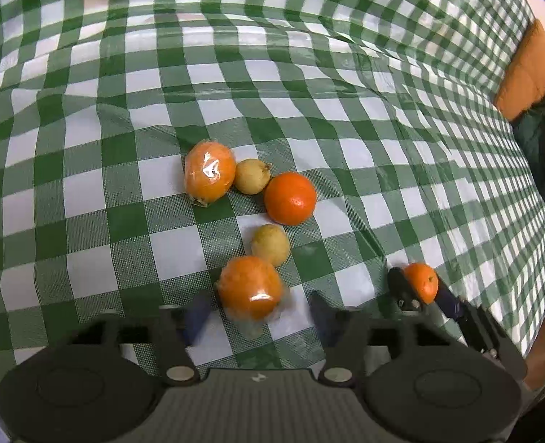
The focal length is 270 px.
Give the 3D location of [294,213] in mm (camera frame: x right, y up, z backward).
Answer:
(15, 6, -184)

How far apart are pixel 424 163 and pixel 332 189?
15.6 centimetres

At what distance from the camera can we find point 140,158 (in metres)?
0.176

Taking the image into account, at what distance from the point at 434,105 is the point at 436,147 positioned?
139 mm

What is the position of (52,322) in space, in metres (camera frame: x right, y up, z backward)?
(-0.140, -0.063, -0.119)

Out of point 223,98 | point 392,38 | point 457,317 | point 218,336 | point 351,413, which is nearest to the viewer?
point 351,413

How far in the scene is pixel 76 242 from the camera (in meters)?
0.142

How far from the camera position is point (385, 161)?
0.856 ft

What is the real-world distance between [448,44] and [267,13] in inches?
16.75

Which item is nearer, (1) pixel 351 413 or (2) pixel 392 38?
(1) pixel 351 413

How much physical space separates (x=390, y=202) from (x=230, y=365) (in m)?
0.201

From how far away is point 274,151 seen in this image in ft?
0.702

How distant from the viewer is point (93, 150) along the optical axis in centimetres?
16.5

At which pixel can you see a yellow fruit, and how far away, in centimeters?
(270,244), 17.0 centimeters

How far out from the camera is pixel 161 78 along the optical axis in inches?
8.22

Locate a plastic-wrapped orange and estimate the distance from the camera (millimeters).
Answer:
(250, 288), 131 millimeters

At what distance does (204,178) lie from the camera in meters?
0.165

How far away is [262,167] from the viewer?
7.44 inches

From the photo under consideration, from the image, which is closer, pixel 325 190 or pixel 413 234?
pixel 325 190
